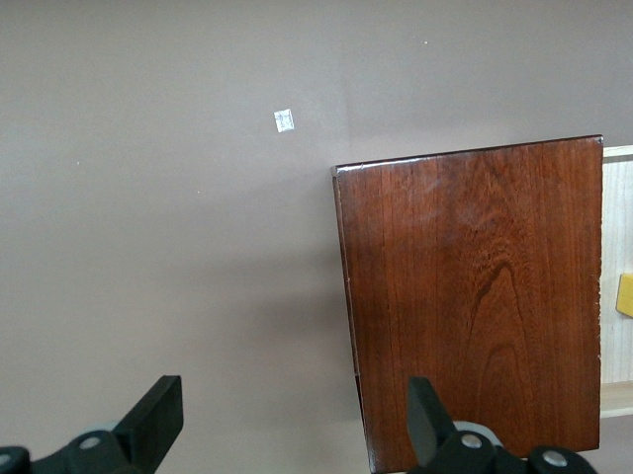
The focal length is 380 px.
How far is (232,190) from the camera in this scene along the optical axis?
57.2 cm

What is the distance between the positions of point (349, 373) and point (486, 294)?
1.022 ft

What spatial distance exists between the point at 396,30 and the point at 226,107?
0.861ft

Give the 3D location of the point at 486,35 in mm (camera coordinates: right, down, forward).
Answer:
(235, -292, 536)

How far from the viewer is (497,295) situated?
1.265 ft

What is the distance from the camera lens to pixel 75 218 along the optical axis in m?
0.58

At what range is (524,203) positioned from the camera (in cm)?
36.9

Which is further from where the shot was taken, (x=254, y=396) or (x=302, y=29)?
(x=254, y=396)

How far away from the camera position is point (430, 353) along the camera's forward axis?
15.58 inches

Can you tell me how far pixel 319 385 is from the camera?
24.72 inches

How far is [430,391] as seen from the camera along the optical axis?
0.439ft

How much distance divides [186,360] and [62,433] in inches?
10.00

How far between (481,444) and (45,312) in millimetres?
696

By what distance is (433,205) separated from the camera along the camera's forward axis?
1.207 ft

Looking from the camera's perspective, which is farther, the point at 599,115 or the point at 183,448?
the point at 183,448

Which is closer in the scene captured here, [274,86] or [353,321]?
[353,321]

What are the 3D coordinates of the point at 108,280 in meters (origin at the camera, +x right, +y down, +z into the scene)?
(-0.330, 0.062, 0.595)
